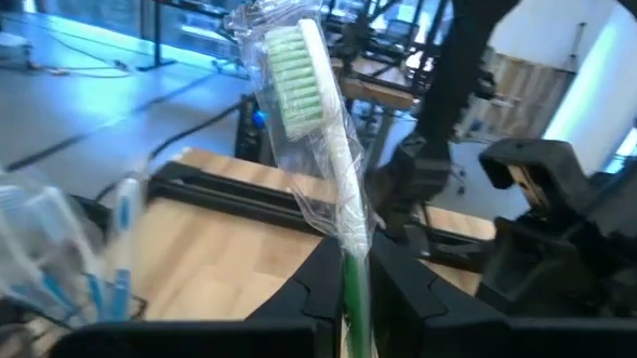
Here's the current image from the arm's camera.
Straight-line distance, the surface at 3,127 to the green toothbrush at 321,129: 2.920 m.
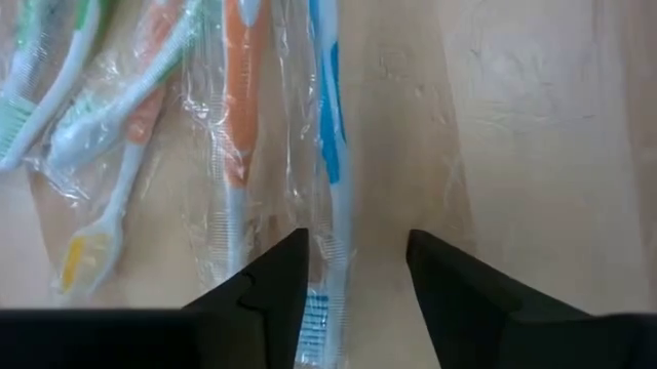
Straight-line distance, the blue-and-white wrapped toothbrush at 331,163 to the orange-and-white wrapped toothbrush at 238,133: 0.032 m.
